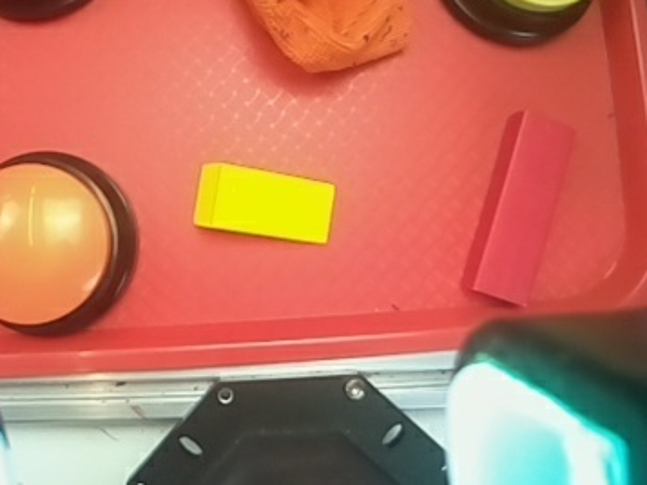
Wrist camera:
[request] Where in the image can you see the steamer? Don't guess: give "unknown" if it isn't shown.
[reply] unknown
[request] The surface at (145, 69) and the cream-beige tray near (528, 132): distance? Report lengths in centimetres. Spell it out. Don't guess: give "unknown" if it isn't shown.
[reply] unknown
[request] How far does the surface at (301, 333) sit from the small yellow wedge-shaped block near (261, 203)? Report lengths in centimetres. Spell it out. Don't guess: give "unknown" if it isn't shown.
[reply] six centimetres
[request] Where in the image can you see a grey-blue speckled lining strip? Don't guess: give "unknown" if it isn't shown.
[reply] unknown
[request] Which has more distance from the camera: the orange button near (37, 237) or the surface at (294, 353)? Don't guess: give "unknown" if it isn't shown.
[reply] the surface at (294, 353)
